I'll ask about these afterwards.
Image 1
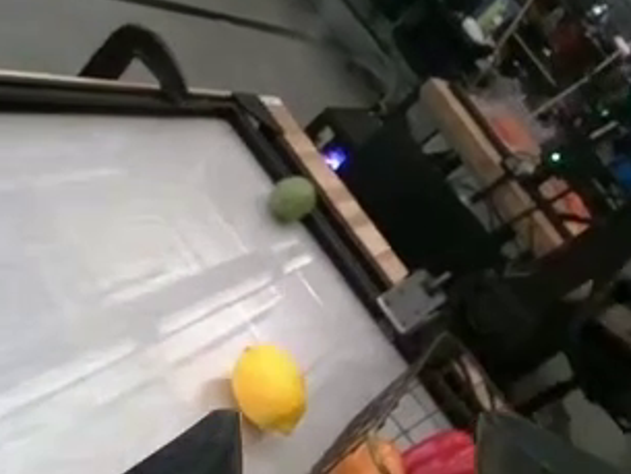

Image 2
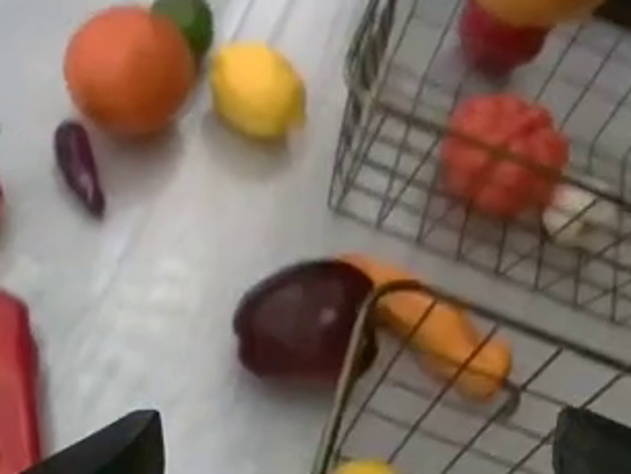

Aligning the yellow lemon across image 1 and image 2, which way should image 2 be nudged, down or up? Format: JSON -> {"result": "down"}
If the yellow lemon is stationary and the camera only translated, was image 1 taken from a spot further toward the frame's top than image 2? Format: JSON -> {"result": "yes"}
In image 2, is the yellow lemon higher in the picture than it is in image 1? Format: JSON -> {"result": "yes"}
